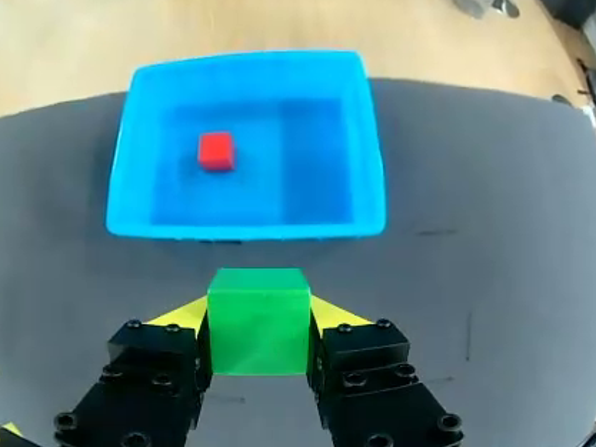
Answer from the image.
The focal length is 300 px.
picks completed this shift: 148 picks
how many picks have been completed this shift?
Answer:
148 picks
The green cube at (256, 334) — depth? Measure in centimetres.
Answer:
9.7 cm
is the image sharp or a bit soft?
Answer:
A bit soft, slightly blurry
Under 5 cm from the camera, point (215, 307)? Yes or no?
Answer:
no
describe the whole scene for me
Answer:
A black gripper with yellow parts is holding a green cube over a dark grey surface. Ahead of it is a blue tray with a small red cube inside. Light wood-toned surface shows at the top of the view.
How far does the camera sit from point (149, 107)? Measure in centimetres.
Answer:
26.8 cm
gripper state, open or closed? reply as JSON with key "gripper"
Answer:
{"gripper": "closed"}
